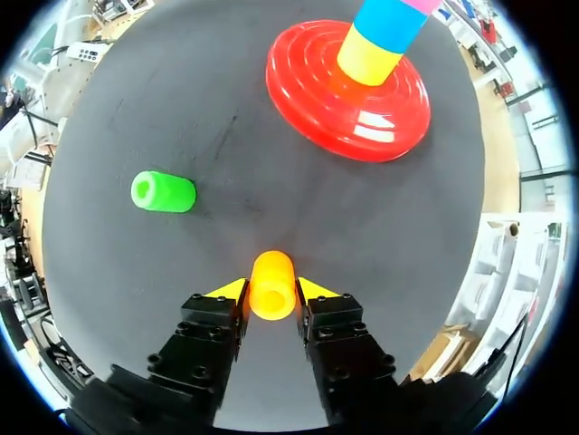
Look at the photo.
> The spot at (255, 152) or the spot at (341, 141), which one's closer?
spot at (341, 141)
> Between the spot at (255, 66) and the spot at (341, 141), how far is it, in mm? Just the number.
116
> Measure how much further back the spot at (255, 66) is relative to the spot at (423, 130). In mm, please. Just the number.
26
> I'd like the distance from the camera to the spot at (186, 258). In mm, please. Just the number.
148
